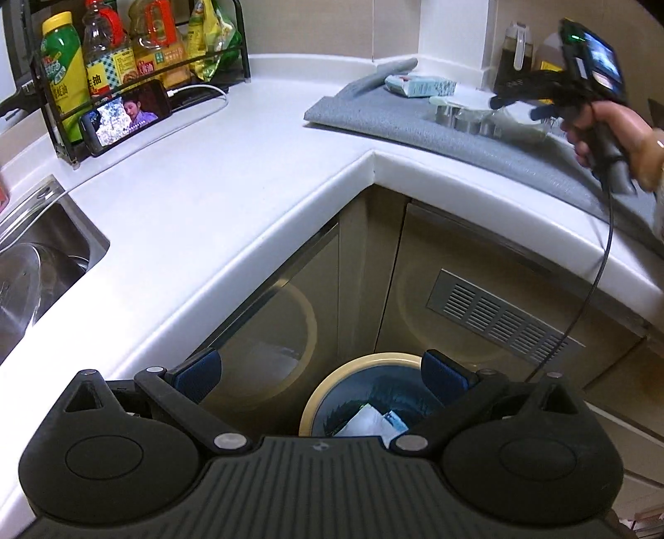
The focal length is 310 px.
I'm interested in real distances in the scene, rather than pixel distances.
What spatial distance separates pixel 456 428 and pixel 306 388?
0.452m

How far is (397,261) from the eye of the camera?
0.411 metres

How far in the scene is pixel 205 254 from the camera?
208 millimetres

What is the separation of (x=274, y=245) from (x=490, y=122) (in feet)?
1.025

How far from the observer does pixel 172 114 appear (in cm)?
44.6

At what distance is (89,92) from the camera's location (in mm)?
327

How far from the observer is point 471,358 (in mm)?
447

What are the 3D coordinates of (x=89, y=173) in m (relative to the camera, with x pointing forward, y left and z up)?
(0.333, 0.335, 0.150)

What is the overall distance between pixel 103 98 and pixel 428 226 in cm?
52.9

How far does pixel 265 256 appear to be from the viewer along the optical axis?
225 millimetres

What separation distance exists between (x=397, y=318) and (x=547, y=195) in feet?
1.010

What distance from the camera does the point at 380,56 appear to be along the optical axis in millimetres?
437

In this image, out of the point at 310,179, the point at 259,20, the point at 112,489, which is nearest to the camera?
the point at 112,489

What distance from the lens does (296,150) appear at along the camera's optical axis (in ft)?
1.007

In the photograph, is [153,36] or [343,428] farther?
[343,428]

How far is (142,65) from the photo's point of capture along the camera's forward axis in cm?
38.5

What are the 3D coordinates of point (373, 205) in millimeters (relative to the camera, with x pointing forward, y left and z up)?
(374, -61, 90)

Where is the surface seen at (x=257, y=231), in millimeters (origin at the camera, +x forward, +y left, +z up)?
(221, 48, 34)

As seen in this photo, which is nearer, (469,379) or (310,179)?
(469,379)

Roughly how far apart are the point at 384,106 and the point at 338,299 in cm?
27.3

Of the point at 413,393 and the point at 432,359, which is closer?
the point at 432,359

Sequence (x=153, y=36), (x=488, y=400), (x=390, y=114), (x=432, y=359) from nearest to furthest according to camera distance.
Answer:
(x=488, y=400), (x=432, y=359), (x=390, y=114), (x=153, y=36)

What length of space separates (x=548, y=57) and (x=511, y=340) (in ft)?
1.923
